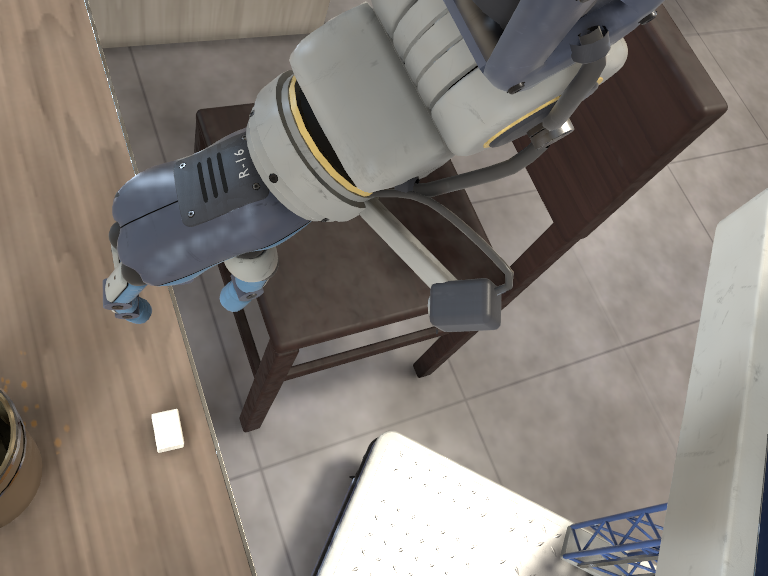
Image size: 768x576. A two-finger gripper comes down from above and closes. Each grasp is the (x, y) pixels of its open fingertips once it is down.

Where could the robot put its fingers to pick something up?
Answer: [[138, 439], [197, 426]]

